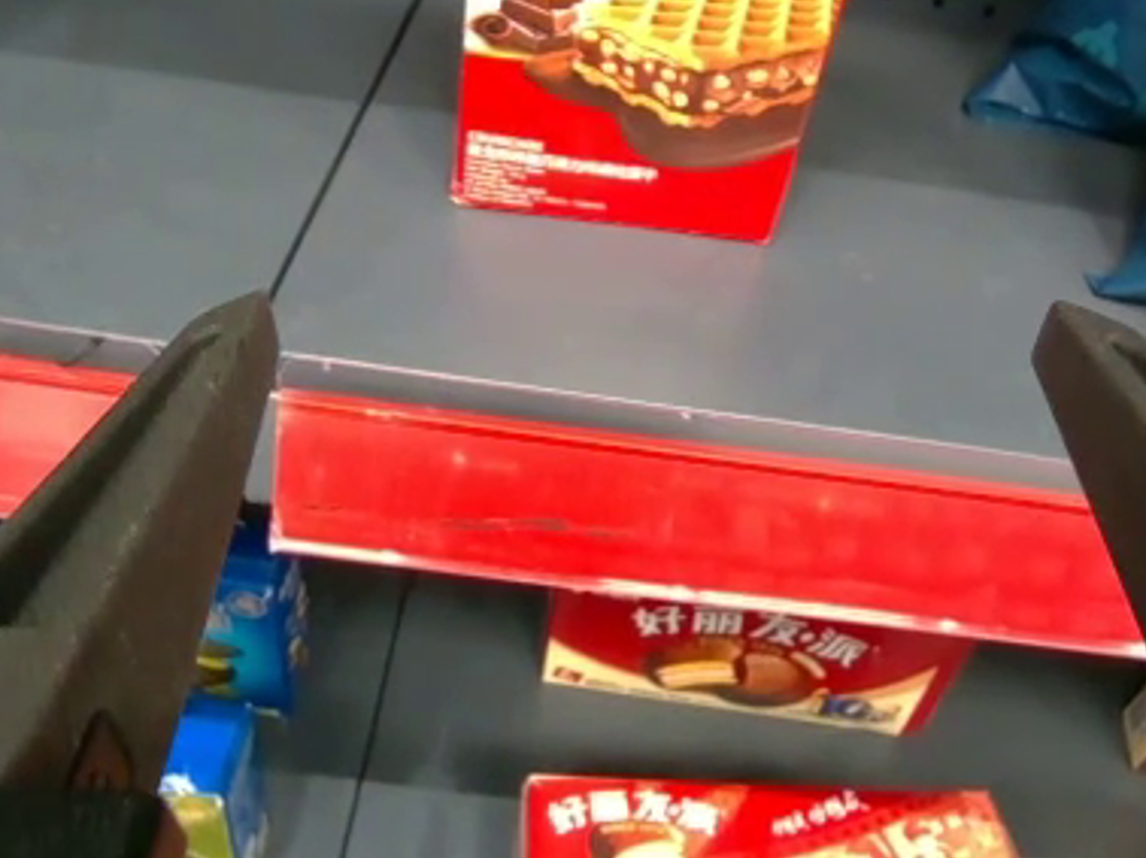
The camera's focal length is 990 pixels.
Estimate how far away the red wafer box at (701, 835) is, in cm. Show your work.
Real span ≈ 25.7 cm
Opposite edges: (523, 829), (1010, 846)
Span in the image = √((1010 - 523)² + (846 - 829)²) = 487 px
Distance from the camera = focal length × real span / span in the image = 990 × 25.7 / 487 = 52.2 cm
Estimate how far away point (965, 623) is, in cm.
26.7
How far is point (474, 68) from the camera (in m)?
0.286
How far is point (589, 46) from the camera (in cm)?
28.5
